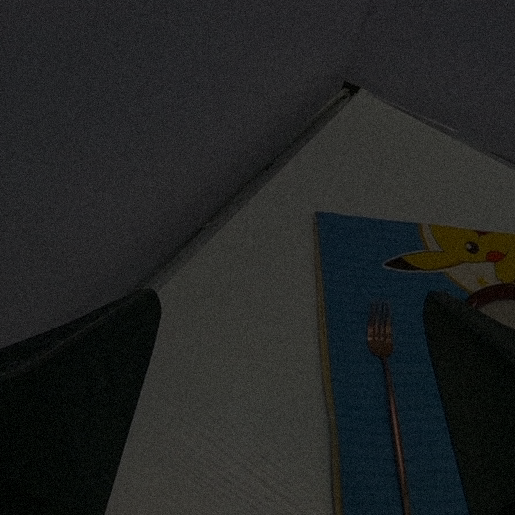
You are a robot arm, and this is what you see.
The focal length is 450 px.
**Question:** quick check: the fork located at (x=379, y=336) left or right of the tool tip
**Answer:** Right.

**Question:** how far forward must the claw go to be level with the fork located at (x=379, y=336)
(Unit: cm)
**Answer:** Approximately 14.2 cm.

